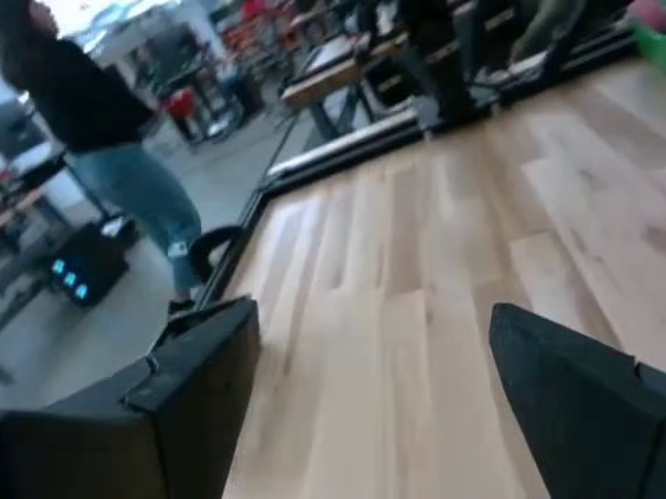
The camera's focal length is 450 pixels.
> In this image, which is closer: the point at (286, 126) or the point at (630, 255)?
The point at (630, 255).
> Compute the depth of the point at (545, 264) in camera coordinates. Roughly is fine.
Roughly 38 cm.
> Work out how far the point at (447, 406) is from the camera's viewpoint. Roughly is fine.
Roughly 32 cm.
> The point at (244, 272) nearer to the lens than the point at (619, 270)? Answer yes or no.
No.
> what's the real distance the point at (244, 272) to the point at (545, 264)
Roughly is fine.
Roughly 40 cm.
> Find out if the point at (565, 158) is farther than 20 cm from the camera
Answer yes or no.
Yes.
